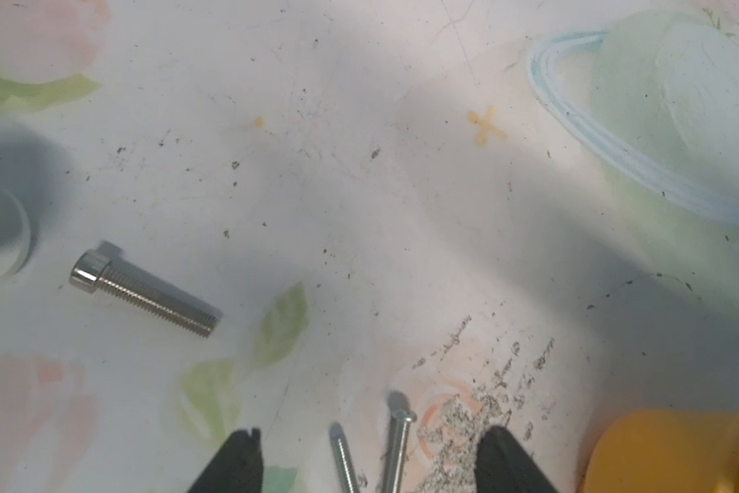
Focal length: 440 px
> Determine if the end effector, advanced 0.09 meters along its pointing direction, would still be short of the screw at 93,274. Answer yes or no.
no
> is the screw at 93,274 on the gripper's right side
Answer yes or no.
no
